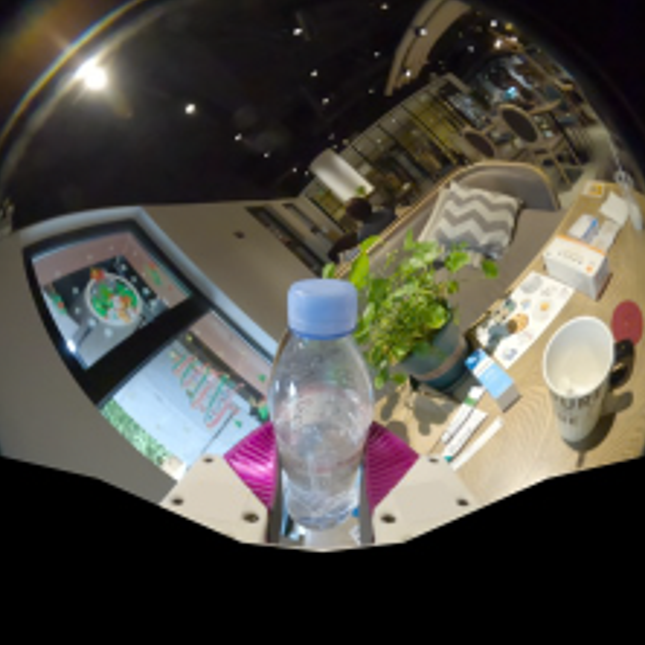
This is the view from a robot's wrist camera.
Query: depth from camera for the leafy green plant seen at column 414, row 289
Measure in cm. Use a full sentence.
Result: The leafy green plant seen at column 414, row 289 is at a depth of 35.3 centimetres.
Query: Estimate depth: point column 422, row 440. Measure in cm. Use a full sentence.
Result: Looking through the camera, point column 422, row 440 is about 36.4 centimetres away.
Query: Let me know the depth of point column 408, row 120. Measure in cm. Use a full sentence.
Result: The camera is separated from point column 408, row 120 by 433.6 centimetres.
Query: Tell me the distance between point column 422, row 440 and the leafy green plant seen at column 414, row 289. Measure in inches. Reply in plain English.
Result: Straight-line distance, point column 422, row 440 to the leafy green plant seen at column 414, row 289: 9.7 inches.
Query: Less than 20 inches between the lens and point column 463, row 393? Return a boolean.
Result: true
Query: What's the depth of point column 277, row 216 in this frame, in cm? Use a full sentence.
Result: The distance between the lens and point column 277, row 216 is 431.8 centimetres.
